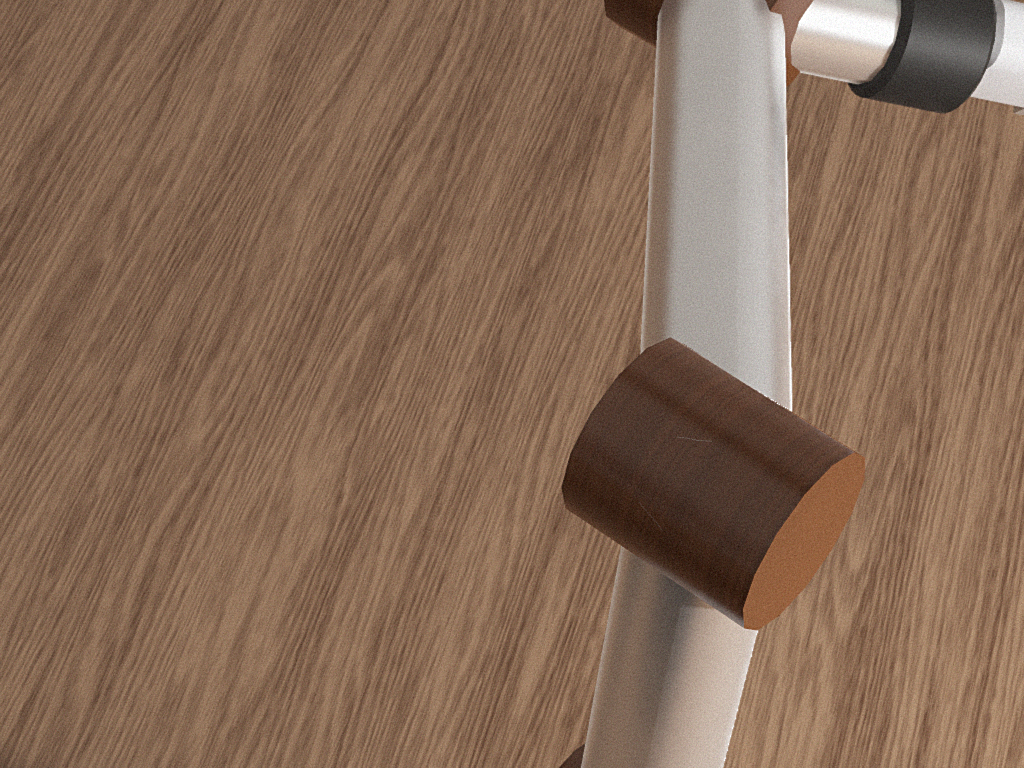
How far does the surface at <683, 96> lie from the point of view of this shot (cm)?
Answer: 96 centimetres
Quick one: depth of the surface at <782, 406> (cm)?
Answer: 82 centimetres
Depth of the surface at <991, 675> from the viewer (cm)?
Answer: 127 centimetres
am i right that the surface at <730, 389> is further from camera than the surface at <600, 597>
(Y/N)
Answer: N
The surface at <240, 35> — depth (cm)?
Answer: 154 centimetres
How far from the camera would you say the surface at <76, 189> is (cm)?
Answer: 146 centimetres
